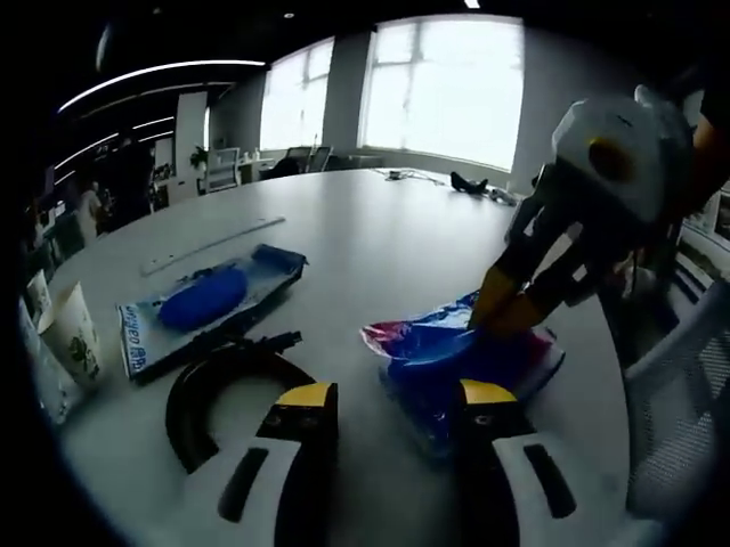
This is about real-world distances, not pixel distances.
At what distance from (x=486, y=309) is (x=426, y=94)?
2.572 m

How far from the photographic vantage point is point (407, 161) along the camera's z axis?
7.240ft

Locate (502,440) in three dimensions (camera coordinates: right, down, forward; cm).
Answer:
(3.8, 5.3, 6.1)

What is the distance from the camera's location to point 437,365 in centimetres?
12.0

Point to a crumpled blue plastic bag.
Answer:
(451,362)

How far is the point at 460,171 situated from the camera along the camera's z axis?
6.499 ft

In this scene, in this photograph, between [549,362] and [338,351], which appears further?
[338,351]

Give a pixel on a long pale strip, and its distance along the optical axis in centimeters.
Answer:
(210, 243), 31.5 centimeters

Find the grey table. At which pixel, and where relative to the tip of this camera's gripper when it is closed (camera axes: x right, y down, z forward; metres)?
[378, 255], offset (-0.010, -0.084, 0.195)

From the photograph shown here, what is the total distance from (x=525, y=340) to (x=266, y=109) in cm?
470.2

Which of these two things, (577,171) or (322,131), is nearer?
(577,171)

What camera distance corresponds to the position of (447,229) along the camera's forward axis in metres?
0.457

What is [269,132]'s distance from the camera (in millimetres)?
3141

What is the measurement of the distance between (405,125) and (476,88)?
33.47 inches

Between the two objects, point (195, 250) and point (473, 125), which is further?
point (473, 125)

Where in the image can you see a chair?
(683,377)

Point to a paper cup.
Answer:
[71,333]

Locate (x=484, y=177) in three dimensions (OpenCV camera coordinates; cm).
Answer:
(85.6, -92.7, 188.2)

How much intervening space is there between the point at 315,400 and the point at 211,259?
11.60 inches

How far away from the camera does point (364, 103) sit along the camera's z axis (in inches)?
86.02

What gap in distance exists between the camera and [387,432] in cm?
12.2

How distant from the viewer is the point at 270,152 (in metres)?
3.127
